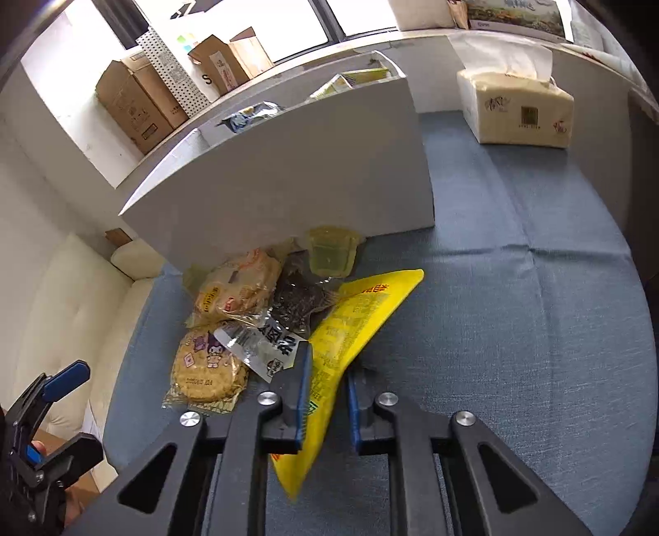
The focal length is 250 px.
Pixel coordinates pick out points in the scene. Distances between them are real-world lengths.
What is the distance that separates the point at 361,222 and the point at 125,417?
338mm

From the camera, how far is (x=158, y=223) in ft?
0.656

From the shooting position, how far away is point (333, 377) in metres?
0.096

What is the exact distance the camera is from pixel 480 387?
4.50 inches

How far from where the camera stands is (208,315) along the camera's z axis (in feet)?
0.590

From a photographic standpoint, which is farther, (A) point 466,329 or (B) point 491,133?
(B) point 491,133

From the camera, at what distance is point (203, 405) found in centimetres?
16.0

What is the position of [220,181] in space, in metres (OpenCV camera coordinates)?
(-0.076, -0.075, 0.161)

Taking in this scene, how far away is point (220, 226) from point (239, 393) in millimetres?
137

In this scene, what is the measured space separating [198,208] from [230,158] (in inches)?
2.35

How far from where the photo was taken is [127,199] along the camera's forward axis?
0.650 metres

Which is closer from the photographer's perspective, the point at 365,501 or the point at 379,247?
the point at 365,501

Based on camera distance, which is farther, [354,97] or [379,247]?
[379,247]

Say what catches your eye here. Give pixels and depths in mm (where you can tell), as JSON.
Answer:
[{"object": "tissue box", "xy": [519, 107]}, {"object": "yellow snack pouch", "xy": [354, 326], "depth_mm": 105}]

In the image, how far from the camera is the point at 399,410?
2.84 inches

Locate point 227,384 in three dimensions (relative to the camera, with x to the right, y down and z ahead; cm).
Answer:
(-6.8, 6.9, 15.9)

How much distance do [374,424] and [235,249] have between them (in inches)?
7.94

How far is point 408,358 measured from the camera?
0.466ft
